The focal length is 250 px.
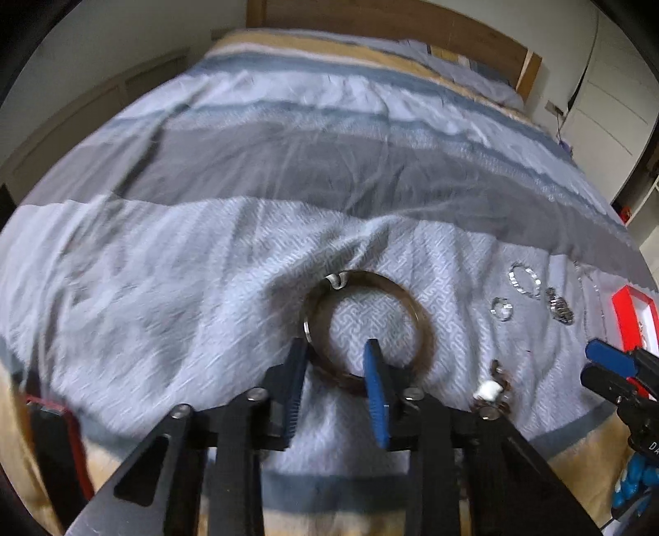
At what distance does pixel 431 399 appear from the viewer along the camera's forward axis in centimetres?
7.4

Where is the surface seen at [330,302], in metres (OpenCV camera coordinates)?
(-0.002, 0.012, 0.149)

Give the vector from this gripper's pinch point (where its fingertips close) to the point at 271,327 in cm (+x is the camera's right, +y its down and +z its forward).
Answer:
(-3.4, -1.0, 0.2)

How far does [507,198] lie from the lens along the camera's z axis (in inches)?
10.26

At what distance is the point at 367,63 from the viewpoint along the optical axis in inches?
28.28

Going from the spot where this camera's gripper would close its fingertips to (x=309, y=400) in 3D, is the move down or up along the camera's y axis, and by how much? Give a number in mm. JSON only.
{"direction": "down", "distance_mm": 26}

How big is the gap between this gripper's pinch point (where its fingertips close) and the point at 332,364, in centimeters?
0.9

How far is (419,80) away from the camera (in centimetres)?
66.8

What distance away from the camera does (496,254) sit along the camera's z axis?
0.197m

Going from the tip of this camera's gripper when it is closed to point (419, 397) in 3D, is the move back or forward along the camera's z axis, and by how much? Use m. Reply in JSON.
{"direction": "back", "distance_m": 0.055}

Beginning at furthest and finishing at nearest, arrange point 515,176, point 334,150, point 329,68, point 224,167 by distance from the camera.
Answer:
point 329,68 > point 515,176 > point 334,150 > point 224,167

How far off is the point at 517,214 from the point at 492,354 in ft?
0.663

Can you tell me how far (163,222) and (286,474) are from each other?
196 mm

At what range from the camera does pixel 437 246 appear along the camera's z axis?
18.7cm

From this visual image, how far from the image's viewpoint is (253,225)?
0.172 metres

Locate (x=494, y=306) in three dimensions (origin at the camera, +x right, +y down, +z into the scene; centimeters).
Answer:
(12.1, 2.0, 16.5)

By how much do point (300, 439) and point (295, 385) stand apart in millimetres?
44

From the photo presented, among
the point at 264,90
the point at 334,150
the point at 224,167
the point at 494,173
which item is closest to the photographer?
the point at 224,167

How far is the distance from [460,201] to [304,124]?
0.214 metres

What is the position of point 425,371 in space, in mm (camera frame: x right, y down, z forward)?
(52, 52, 134)

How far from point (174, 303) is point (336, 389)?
10.8 cm

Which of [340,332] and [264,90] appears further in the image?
[264,90]

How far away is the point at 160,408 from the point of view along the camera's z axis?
0.313 ft

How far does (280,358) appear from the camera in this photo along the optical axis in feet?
0.409

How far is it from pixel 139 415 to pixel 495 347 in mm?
224

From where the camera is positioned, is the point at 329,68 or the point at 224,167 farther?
the point at 329,68
